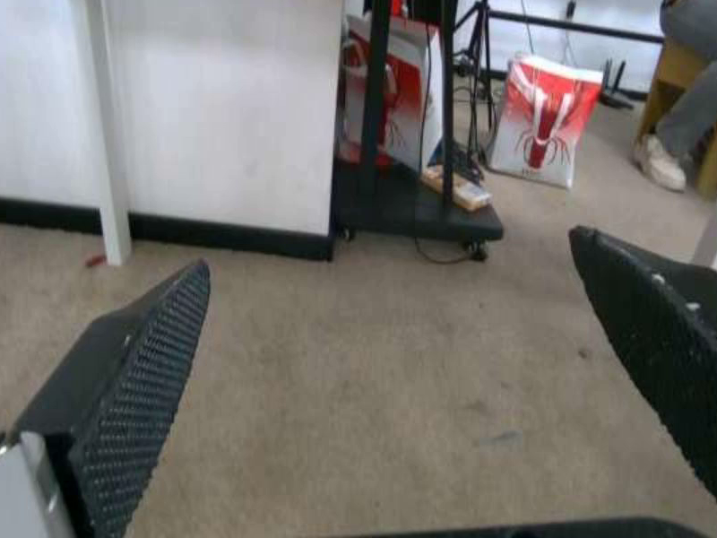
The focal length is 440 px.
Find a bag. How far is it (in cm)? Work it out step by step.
Position in the image: (548, 97)
Endpoints: (503, 109), (583, 130)
Size in the image = sqrt((583 - 503)**2 + (130 - 109)**2) = 83 px
Actual size ~ 26.2 cm
Distance from the camera = focal length * actual size / size in the image = 440 * 26.2 / 83 = 138.9 cm
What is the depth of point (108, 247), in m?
0.87
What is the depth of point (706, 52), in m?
1.61
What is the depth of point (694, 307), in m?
0.08
